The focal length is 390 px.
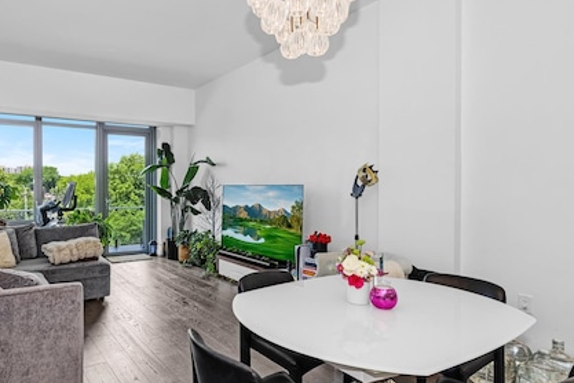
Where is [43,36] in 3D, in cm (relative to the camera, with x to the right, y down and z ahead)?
(-276, -175, 411)

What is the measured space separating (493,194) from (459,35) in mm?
1252

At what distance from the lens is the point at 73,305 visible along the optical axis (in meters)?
1.99

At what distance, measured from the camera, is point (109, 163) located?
6.69 meters

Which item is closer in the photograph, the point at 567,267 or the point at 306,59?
the point at 567,267

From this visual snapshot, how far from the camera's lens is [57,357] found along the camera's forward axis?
1930mm

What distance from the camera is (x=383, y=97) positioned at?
3.69 meters

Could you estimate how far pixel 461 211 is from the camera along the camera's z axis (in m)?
3.28

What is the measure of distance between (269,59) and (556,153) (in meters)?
3.37

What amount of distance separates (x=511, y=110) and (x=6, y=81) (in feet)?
18.7

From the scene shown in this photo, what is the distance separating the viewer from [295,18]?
203 cm

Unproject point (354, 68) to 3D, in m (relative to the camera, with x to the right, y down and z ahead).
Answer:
(0.64, -1.24, 4.11)

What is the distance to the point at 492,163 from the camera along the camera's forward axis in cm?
314

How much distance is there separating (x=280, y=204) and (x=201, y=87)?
10.2ft

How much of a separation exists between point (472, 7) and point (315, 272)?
2478 mm

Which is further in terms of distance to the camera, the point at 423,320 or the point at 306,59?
the point at 306,59

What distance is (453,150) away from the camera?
323cm

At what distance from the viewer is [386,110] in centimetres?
366

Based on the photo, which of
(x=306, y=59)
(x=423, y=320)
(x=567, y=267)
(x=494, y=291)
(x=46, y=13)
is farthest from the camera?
(x=306, y=59)

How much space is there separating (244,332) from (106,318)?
7.46 ft

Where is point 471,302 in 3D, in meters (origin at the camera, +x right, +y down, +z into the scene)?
(0.82, 0.51, 1.93)

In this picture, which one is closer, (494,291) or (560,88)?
(494,291)

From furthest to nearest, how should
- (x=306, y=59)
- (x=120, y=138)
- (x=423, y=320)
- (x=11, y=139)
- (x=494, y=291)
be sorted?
(x=120, y=138) → (x=11, y=139) → (x=306, y=59) → (x=494, y=291) → (x=423, y=320)
